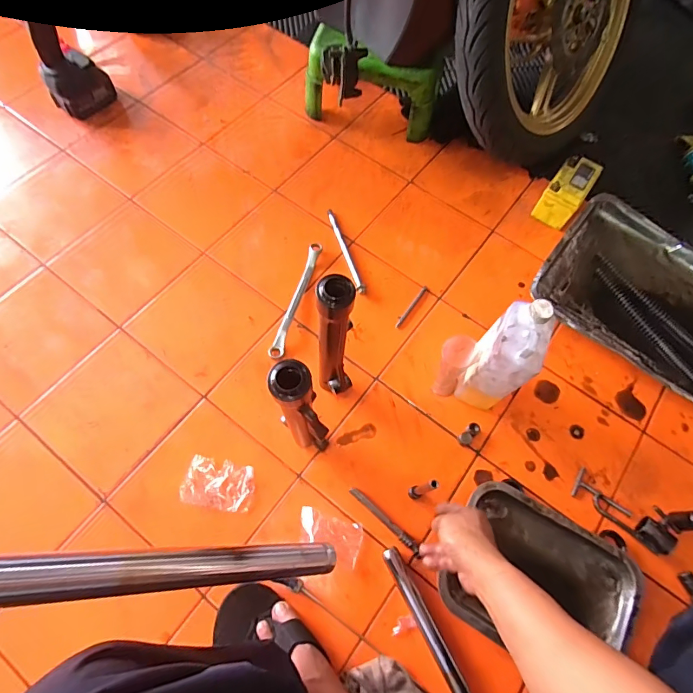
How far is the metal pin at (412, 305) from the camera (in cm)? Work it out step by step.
Edge pixels: (426, 287), (395, 328)
Real size ~ 9.3 cm
Size in the image = sqrt((426 - 395)**2 + (328 - 287)**2) = 51 px
Focal length ~ 430 px
Distance from the camera = focal length * real size / size in the image = 430 * 9.3 / 51 = 78.4 cm
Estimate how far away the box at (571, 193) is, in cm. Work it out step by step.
Edge pixels: (588, 159), (545, 224)
Real size ~ 15.5 cm
Size in the image = sqrt((588 - 545)**2 + (224 - 159)**2) = 78 px
Distance from the camera = focal length * real size / size in the image = 430 * 15.5 / 78 = 85.4 cm
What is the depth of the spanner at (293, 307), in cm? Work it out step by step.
Edge pixels: (319, 244), (273, 360)
Real size ~ 22.3 cm
Size in the image = sqrt((319 - 273)**2 + (360 - 244)**2) = 125 px
Distance from the camera = focal length * real size / size in the image = 430 * 22.3 / 125 = 76.7 cm
